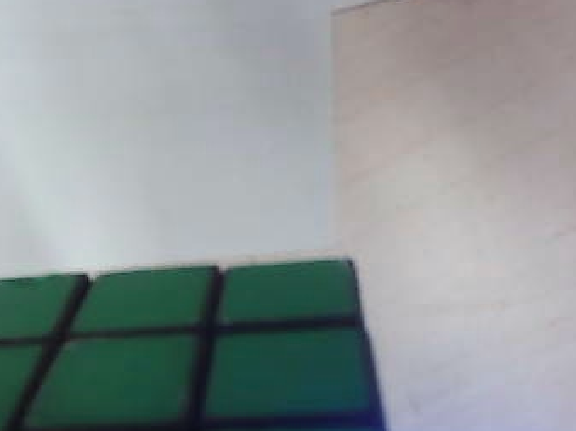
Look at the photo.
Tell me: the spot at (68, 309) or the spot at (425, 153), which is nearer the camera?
the spot at (68, 309)

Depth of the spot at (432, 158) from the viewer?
about 8.4 inches

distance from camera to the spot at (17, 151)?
about 7.1 inches

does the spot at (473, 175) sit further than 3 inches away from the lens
yes

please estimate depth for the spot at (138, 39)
about 7.4 inches

